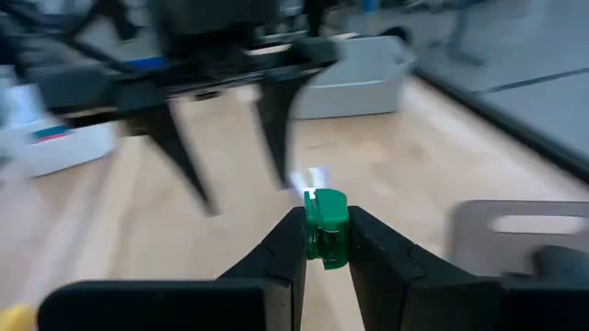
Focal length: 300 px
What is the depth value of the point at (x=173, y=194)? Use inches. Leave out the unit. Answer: 14.7
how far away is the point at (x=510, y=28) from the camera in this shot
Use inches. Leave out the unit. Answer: 124.7
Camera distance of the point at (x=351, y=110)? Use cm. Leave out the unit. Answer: 46.8
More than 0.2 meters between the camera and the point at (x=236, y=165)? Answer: yes
